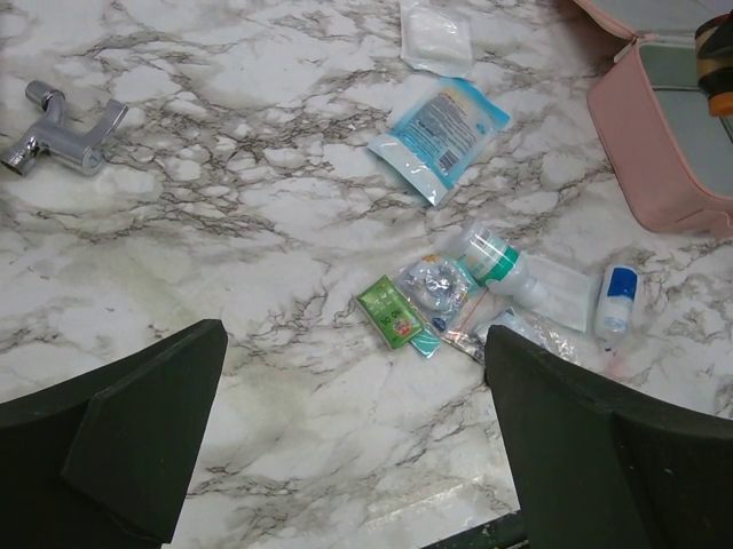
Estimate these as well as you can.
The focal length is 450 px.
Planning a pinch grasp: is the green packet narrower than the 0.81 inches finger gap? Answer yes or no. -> No.
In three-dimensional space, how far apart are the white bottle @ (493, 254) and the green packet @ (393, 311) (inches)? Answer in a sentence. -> distance from the white bottle to the green packet is roughly 4.3 inches
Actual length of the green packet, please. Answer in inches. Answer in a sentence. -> The estimate for the length of the green packet is 2.3 inches.
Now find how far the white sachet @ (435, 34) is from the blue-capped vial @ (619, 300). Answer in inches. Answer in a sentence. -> The direct distance between the blue-capped vial and the white sachet works out to 14.5 inches.
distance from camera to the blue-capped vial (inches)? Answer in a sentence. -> Looking through the camera, the blue-capped vial is about 18.3 inches away.
